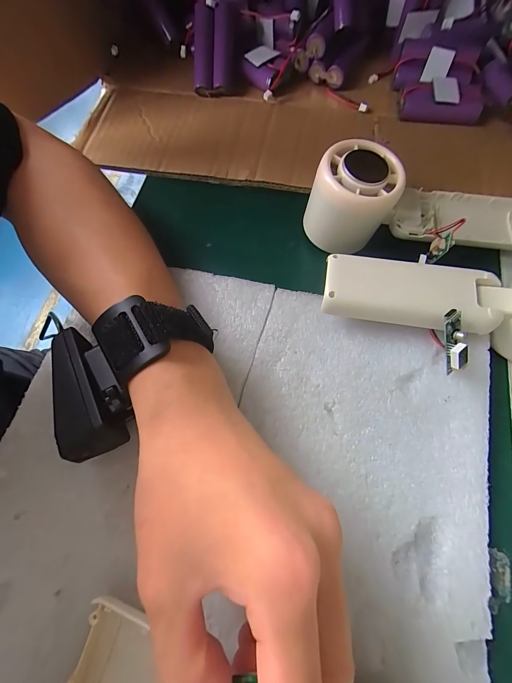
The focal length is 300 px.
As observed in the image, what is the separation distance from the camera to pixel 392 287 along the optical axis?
18.4 centimetres

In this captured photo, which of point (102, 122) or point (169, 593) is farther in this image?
point (102, 122)

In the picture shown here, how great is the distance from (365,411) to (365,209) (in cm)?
12.8

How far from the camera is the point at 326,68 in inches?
11.06

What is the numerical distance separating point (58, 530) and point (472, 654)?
0.720 ft

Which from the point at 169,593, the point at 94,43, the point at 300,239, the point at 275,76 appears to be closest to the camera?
the point at 169,593

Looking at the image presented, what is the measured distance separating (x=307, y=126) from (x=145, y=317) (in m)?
0.252

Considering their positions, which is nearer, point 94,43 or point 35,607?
point 35,607

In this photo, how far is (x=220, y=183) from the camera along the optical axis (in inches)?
10.18

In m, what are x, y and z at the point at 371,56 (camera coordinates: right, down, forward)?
(0.115, -0.283, 0.298)

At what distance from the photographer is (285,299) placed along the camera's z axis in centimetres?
21.2

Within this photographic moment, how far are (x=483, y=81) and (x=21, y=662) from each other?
0.505 metres

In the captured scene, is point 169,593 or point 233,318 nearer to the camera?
point 169,593

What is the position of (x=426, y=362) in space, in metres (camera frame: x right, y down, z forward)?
(0.107, 0.013, 0.189)

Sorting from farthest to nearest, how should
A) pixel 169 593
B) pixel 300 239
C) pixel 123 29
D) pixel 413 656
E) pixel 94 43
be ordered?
1. pixel 94 43
2. pixel 123 29
3. pixel 300 239
4. pixel 413 656
5. pixel 169 593

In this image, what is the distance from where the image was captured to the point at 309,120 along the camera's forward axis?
27.8cm

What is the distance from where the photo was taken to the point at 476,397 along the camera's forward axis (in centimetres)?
18.0

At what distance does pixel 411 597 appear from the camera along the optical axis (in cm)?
15.1

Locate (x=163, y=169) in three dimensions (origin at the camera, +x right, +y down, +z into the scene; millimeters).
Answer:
(-80, -149, 261)

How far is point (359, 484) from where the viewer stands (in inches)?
6.71

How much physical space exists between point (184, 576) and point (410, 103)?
0.369 m

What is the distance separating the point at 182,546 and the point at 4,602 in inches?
5.09

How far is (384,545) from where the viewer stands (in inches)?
6.34
